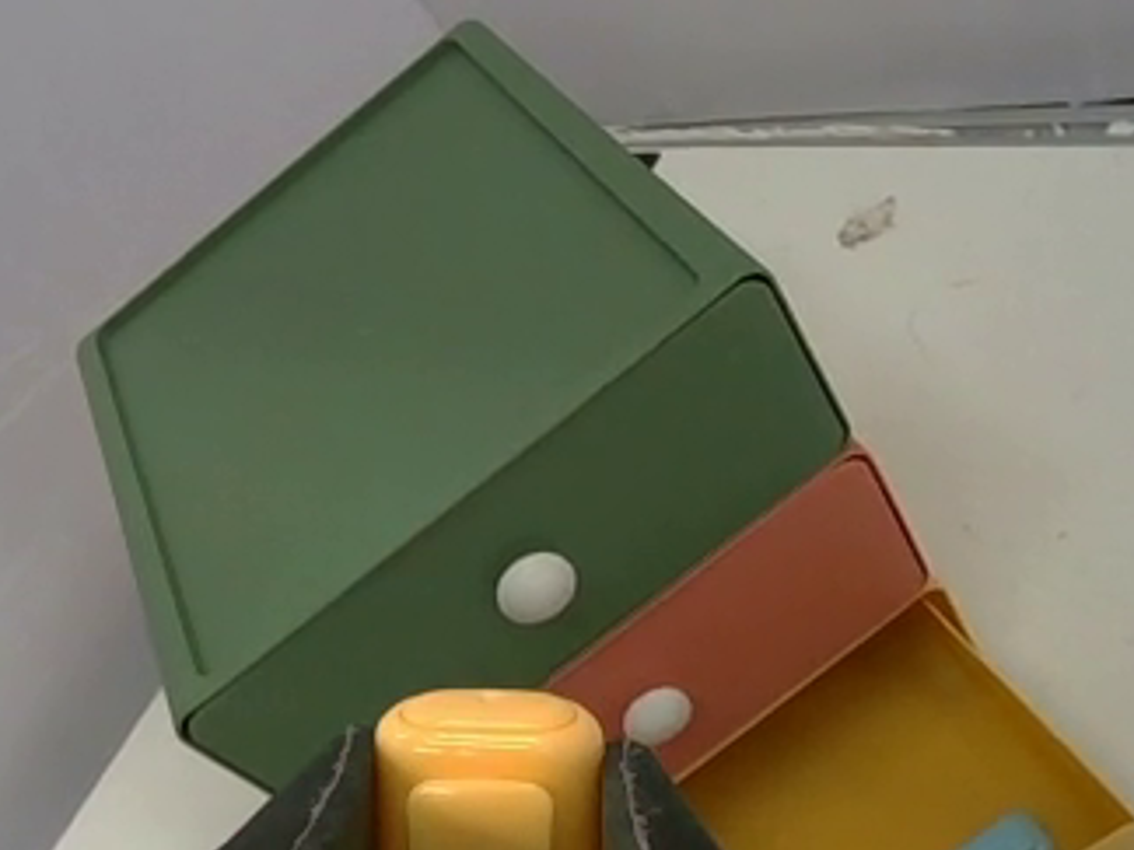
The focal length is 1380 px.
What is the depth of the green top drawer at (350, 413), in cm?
39.4
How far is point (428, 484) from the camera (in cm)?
35.2
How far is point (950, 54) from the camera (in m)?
0.655
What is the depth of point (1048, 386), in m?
0.541
